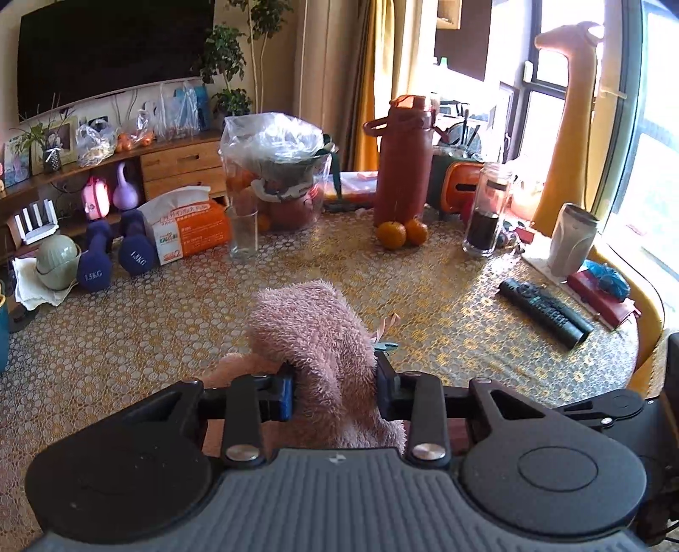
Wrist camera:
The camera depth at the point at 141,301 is 0.395 m.
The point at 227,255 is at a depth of 0.508 m.
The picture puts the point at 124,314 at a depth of 0.371 m.
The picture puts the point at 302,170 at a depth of 0.541 m.
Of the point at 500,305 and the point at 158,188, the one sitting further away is the point at 158,188.
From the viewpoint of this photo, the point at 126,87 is 1.192 m away.
